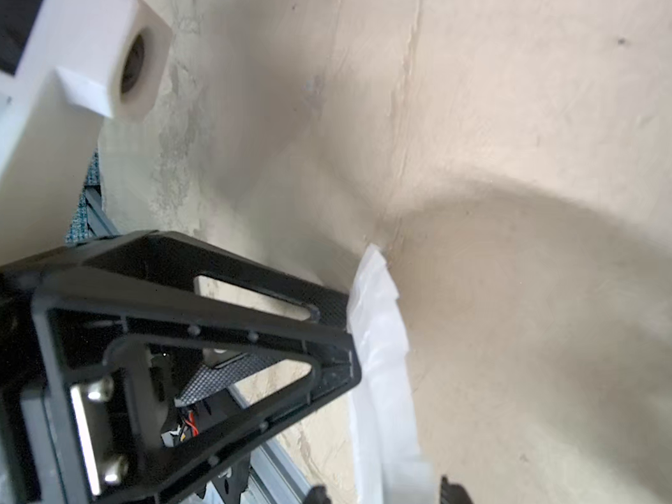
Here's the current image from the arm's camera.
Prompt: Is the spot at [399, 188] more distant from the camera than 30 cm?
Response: Nope.

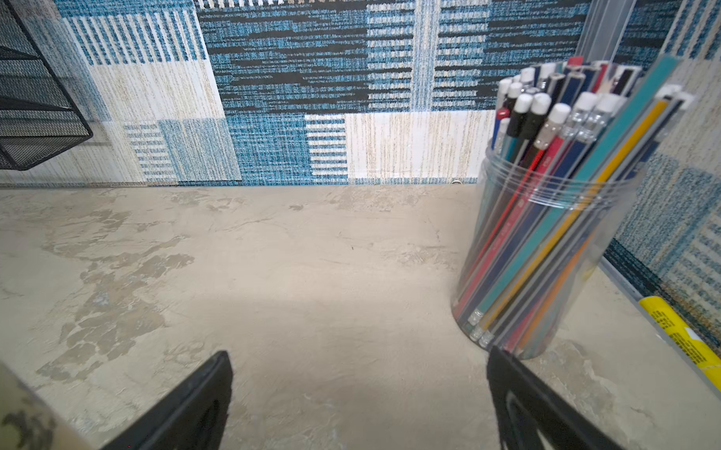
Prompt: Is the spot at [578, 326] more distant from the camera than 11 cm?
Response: Yep.

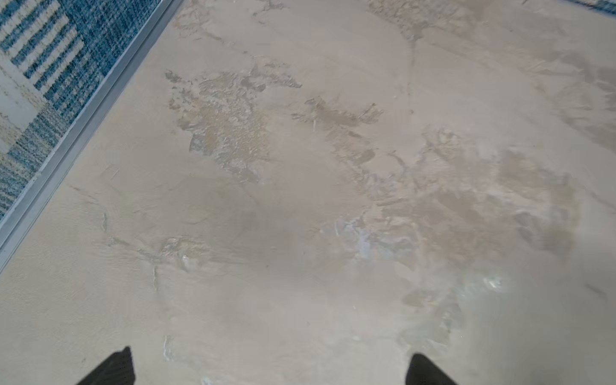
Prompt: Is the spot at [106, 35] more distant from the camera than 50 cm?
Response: Nope.

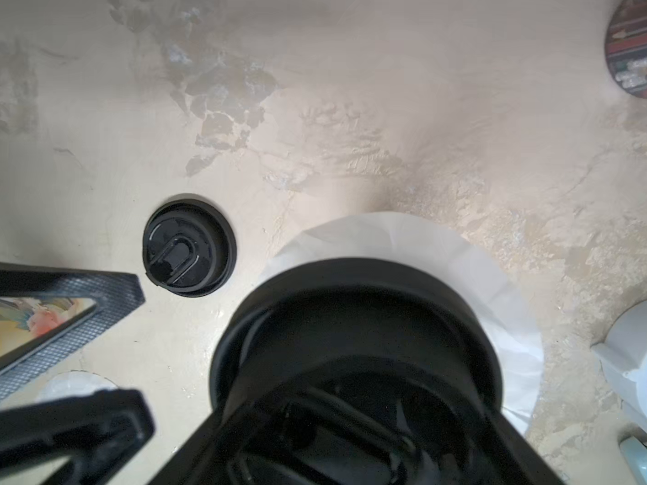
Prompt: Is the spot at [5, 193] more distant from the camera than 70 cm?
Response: Nope.

